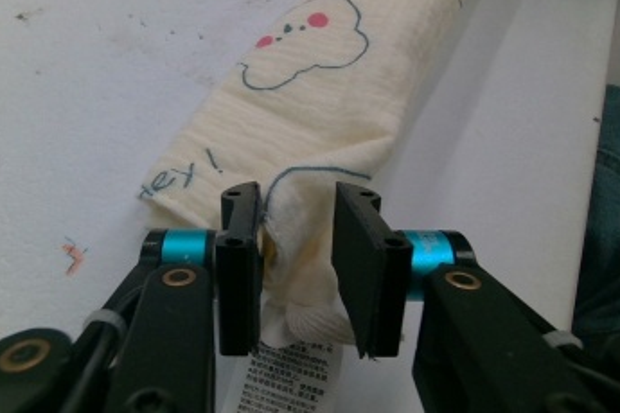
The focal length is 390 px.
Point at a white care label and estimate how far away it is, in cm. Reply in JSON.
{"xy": [283, 381], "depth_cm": 10.7}
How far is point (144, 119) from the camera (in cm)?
15.9
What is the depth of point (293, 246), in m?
0.099
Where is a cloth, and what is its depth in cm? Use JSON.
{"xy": [293, 126], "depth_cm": 14.1}
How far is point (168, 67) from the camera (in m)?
0.178
